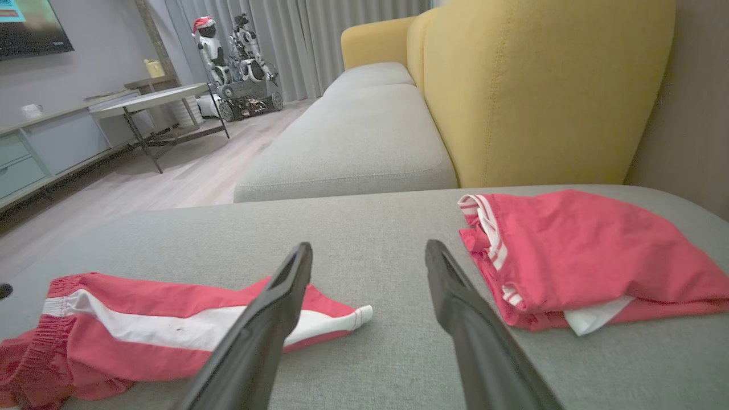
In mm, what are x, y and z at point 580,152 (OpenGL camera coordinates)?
(397, 138, -508)

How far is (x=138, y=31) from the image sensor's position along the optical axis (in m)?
2.681

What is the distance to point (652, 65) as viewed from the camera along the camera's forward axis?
421 mm

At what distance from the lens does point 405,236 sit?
35.0cm

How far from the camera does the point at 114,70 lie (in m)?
2.435

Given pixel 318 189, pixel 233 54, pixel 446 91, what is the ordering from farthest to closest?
pixel 233 54 > pixel 446 91 > pixel 318 189

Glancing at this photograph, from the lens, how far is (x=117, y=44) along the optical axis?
2.477m

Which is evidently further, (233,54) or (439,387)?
(233,54)

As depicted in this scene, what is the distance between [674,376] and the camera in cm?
18.8

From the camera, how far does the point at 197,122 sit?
9.937 ft

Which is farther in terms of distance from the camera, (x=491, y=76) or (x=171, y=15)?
(x=171, y=15)

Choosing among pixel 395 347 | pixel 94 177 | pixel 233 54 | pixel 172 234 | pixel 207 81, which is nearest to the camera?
pixel 395 347

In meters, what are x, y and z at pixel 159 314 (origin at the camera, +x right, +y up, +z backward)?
(-0.185, -0.078, -0.249)

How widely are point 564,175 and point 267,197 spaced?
63.7 centimetres

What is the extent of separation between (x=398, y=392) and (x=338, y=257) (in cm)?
16.4

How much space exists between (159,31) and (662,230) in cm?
416.2

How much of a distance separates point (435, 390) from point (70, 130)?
277.0cm

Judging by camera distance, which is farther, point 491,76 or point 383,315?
point 491,76

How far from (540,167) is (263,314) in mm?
599

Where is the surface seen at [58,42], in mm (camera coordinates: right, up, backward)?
(-2306, 1394, -1943)

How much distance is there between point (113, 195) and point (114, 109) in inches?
21.28

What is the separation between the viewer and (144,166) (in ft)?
6.936

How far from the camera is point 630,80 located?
17.07 inches
